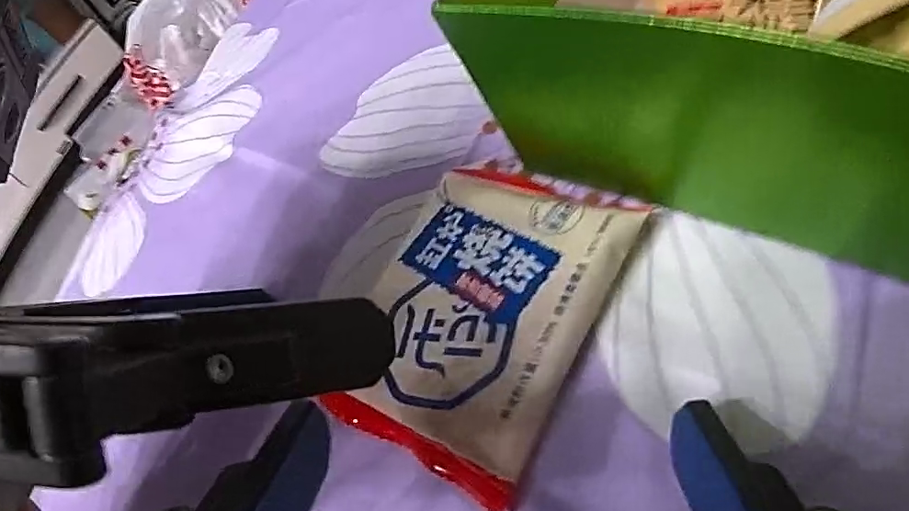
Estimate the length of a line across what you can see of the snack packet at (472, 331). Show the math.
Real span ≈ 8.7 cm
Endpoints: (415, 455), (541, 184)
Apparent span = √((541 − 415)² + (455 − 184)²) = 299 px
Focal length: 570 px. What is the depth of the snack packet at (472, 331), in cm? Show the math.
Depth = focal length × real span / apparent span = 570 × 8.7 / 299 = 16.6 cm
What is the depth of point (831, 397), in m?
0.12
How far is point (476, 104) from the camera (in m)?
0.21
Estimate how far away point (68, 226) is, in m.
1.43
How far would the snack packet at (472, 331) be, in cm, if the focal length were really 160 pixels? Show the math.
Depth = focal length × real span / apparent span = 160 × 8.7 / 299 = 4.7 cm
